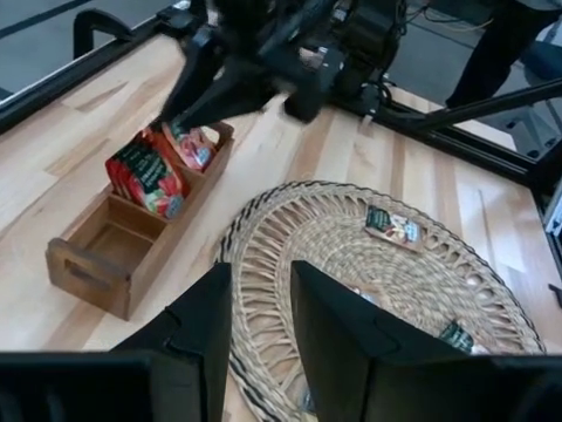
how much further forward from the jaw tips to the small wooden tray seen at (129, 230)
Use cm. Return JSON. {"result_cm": 24.9}
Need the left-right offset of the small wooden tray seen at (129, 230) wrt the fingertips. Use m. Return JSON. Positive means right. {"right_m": -0.110}
